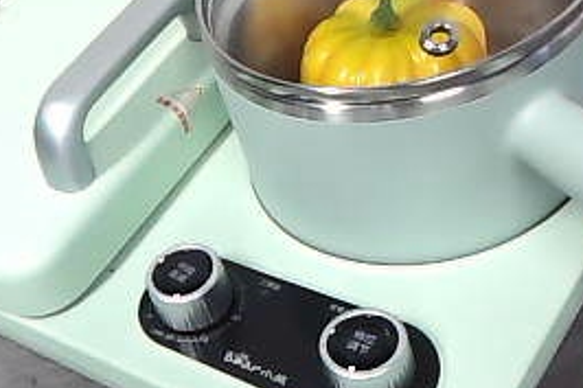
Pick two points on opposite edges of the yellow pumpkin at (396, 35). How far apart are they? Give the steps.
Real size: about 7.5 cm
Opposite edges: (305, 42), (482, 29)
Apparent size = sqrt((482 - 305)^2 + (42 - 29)^2) = 177 px
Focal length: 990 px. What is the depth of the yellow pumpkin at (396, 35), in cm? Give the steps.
Depth = focal length * real size / apparent size = 990 * 7.5 / 177 = 41.9 cm
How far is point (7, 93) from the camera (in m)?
0.51
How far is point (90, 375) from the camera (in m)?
0.44
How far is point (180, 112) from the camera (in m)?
0.46
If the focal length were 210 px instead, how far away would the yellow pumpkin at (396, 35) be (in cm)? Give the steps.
Depth = focal length * real size / apparent size = 210 * 7.5 / 177 = 8.9 cm
